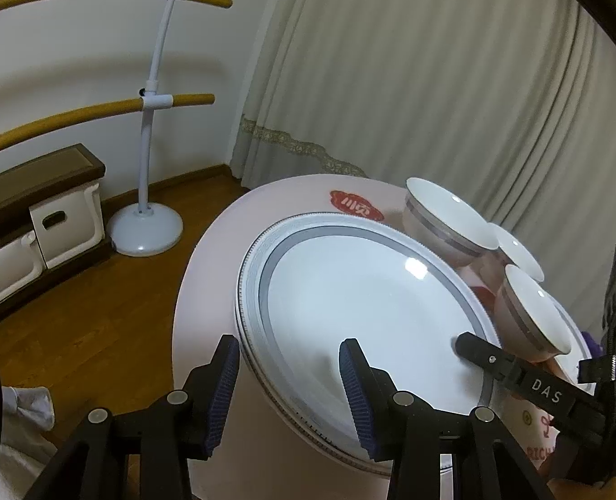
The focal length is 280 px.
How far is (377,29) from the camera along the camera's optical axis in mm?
1055

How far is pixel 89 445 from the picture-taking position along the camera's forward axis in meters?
0.046

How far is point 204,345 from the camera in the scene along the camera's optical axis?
0.568ft

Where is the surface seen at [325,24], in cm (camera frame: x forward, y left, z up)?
(115.9, -11.0, 114.8)

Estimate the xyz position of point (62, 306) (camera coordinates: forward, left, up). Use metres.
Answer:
(0.792, 0.908, -0.190)

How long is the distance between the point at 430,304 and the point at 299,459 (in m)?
0.150

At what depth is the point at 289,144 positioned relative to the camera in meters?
1.576

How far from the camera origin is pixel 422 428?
0.197 feet

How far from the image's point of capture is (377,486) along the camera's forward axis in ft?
0.453

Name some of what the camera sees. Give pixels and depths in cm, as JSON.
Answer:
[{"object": "round pink table", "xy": [214, 273], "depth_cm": 22.6}]

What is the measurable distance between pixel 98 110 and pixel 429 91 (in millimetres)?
1299

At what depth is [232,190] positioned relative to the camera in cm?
178.9

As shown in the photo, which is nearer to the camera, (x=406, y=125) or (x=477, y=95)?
(x=477, y=95)

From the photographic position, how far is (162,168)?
1.500 metres

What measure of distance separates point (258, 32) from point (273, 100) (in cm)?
48.8

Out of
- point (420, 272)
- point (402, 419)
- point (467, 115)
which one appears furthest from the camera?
point (467, 115)

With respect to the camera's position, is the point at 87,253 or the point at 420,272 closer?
the point at 420,272

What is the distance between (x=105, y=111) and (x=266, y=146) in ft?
3.296
